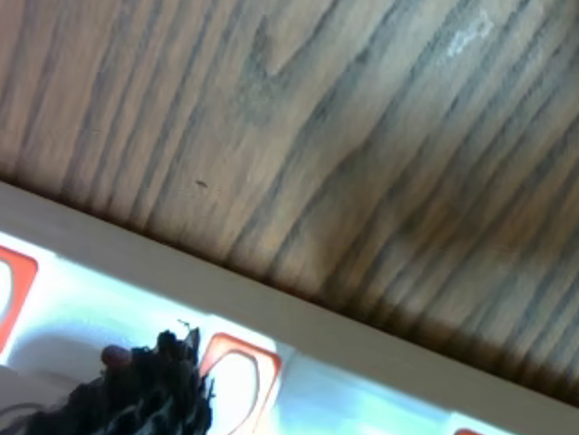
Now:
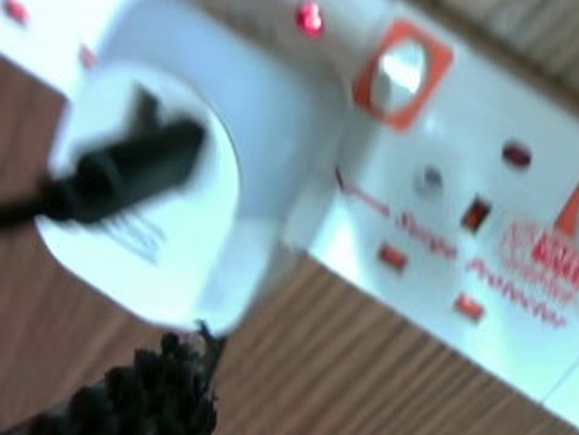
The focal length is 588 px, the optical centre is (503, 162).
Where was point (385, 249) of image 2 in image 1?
out of view
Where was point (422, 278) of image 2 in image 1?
out of view
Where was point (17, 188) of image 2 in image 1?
out of view
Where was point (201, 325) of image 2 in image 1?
out of view
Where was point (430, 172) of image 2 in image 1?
out of view
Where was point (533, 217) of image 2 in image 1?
out of view
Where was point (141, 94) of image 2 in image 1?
out of view
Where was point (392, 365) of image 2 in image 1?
out of view
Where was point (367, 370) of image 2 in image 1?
out of view
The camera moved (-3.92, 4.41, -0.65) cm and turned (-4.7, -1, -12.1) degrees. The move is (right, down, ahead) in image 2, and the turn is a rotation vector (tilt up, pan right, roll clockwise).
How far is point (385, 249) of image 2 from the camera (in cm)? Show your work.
In image 1: out of view, so can't triangulate
Depth by eye ≈ 14.2 cm
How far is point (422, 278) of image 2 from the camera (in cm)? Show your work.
In image 1: out of view, so can't triangulate
Depth by eye ≈ 14.2 cm
